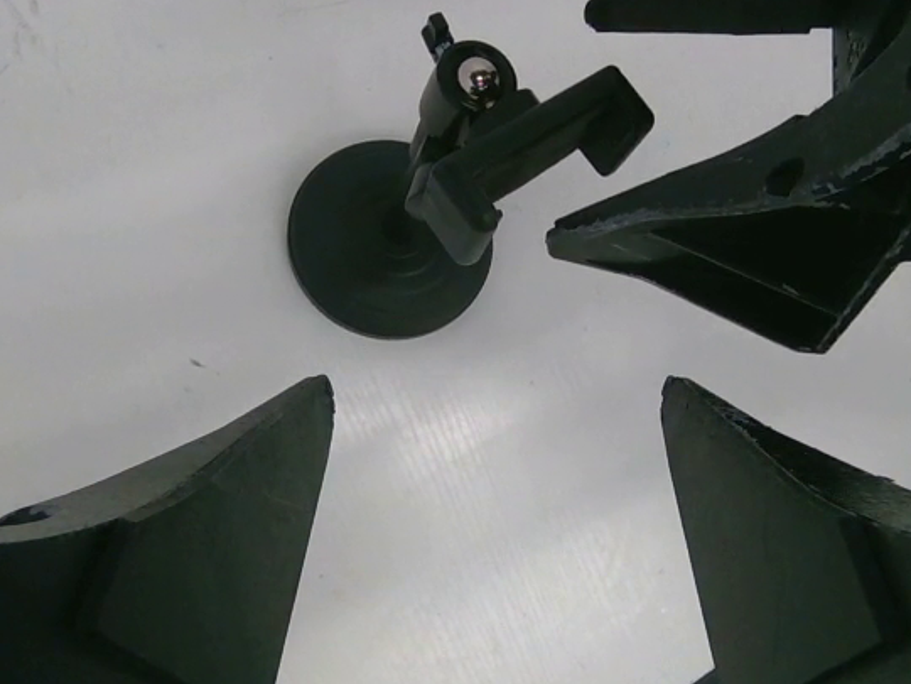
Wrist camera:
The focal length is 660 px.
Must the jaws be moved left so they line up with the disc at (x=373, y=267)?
Yes.
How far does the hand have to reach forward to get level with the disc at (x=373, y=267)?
6.3 in.
